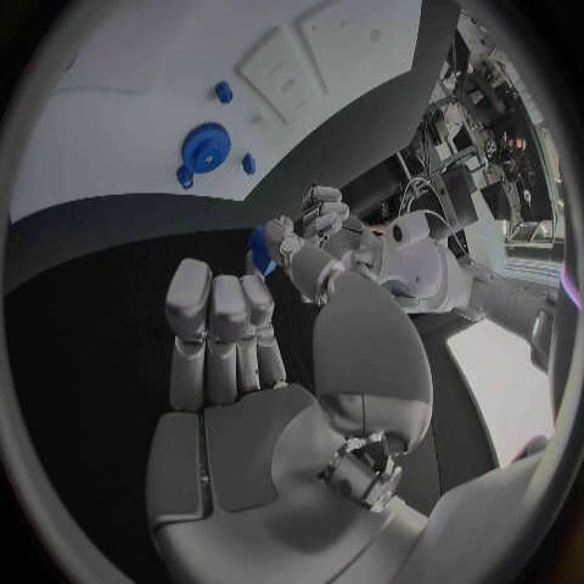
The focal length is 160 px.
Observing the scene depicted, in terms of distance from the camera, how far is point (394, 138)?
342mm

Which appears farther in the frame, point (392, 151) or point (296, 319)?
point (296, 319)

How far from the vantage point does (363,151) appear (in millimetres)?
373

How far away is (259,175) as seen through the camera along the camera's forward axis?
0.283m

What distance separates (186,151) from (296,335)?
45.62 inches

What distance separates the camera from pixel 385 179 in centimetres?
106.8

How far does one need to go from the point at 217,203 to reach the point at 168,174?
0.145 metres

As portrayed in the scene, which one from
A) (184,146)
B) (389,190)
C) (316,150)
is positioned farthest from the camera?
(389,190)

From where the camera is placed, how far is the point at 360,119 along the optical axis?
0.787 ft

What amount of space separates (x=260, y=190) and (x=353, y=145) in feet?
0.818

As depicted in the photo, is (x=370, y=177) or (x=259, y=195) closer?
(x=259, y=195)

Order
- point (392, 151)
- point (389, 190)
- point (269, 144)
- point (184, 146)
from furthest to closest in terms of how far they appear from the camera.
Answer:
point (389, 190)
point (392, 151)
point (269, 144)
point (184, 146)

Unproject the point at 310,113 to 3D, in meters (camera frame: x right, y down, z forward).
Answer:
(0.035, -0.211, 0.186)

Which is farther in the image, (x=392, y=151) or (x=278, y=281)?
(x=278, y=281)

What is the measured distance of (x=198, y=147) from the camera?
0.462ft

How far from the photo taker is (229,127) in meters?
0.152

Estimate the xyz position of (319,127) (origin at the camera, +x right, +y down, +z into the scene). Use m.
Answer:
(0.056, -0.230, 0.228)

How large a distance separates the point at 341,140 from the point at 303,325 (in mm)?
1139

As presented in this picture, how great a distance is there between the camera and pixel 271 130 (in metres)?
0.192

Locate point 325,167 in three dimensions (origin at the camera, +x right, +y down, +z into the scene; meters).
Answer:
(0.101, -0.265, 0.382)

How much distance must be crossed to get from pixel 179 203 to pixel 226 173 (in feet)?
0.306

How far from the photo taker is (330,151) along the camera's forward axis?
319 millimetres

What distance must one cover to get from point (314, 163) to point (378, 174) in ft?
3.672
